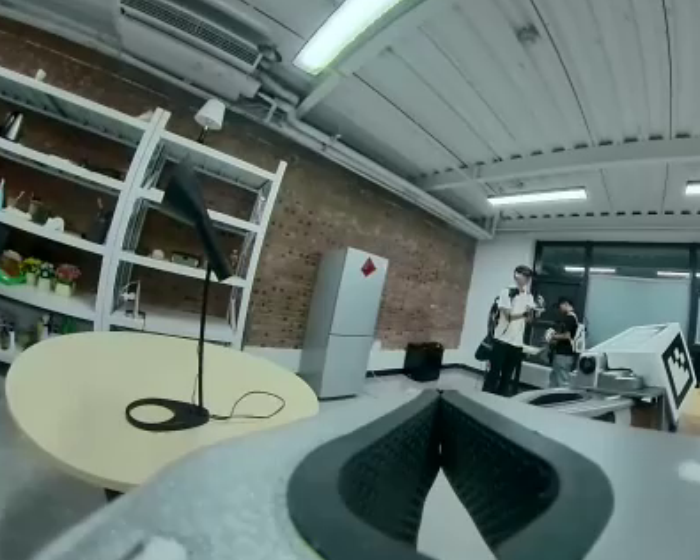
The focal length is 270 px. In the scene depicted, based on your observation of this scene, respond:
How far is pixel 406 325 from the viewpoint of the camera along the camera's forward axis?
154.61 inches

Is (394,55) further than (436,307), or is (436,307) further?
(436,307)

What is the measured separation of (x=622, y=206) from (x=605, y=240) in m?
0.790

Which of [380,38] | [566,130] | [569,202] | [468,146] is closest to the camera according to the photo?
[380,38]

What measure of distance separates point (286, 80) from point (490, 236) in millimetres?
3832

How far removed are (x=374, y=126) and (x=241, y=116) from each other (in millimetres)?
1375

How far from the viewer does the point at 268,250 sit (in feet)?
9.177

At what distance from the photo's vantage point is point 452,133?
2.351 meters

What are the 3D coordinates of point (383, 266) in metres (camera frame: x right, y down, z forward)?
(0.348, -0.140, 2.813)

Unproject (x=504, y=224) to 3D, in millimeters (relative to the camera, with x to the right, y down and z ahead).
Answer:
(2741, -1023, 4191)

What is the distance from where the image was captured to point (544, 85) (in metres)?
1.311

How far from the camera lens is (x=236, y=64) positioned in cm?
182.6

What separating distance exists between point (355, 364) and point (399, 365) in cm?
143.3

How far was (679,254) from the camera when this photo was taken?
6.390 ft

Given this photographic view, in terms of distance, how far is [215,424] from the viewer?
2.189 ft

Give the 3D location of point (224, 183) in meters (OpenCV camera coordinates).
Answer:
(-1.215, -0.877, 2.462)

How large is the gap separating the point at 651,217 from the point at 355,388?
14.935 ft

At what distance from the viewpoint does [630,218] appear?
2378 mm

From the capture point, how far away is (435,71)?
64.95 inches

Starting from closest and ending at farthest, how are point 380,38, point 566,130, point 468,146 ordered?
point 380,38
point 566,130
point 468,146

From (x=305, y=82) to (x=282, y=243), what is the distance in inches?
63.11

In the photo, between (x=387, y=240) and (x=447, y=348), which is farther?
(x=447, y=348)
